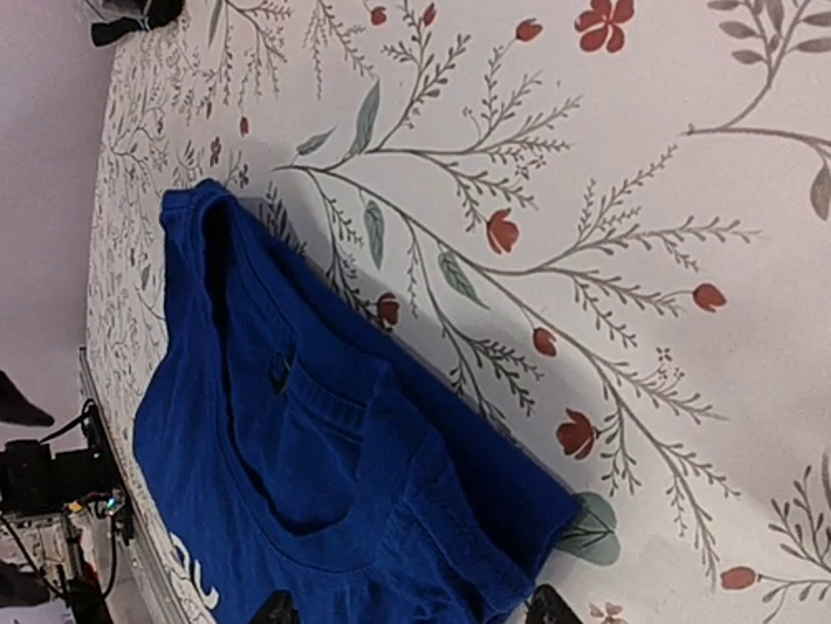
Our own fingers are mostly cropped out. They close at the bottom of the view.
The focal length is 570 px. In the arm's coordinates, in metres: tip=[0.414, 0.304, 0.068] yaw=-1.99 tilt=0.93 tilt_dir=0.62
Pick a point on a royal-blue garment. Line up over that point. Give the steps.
Royal-blue garment: at (313, 467)
Where the gripper would land: (577, 528)
Error right in the picture ≈ -0.086 m
Error up in the picture ≈ 0.004 m
Picture right, in the arm's axes = (cos(yaw), sin(yaw)) = (cos(-1.99), sin(-1.99)) = (-0.407, -0.913)
Picture up, in the arm's axes = (-sin(yaw), cos(yaw)) = (0.913, -0.407)
Move = error right * picture right + error up * picture up = -0.086 * (-0.407, -0.913) + 0.004 * (0.913, -0.407) = (0.039, 0.077) m
Target = tip + move = (0.414, 0.304) + (0.039, 0.077) = (0.453, 0.381) m
Distance to move = sqrt(0.039^2 + 0.077^2) = 0.086 m
Already lined up (within 0.02 m)? 0.086 >= 0.02, so no
